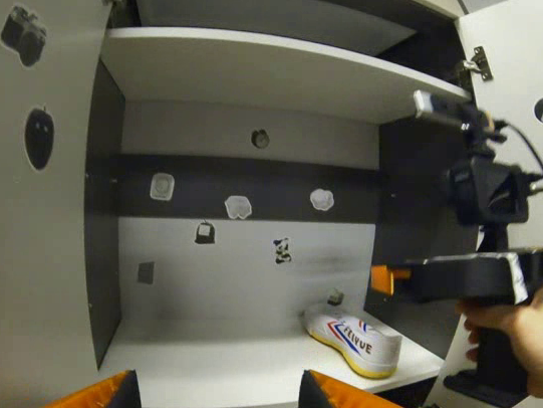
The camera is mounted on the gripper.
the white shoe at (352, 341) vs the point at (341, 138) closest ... The white shoe at (352, 341).
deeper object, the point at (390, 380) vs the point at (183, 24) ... The point at (183, 24).
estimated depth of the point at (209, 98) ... 509 mm.
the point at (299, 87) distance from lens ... 427 mm.
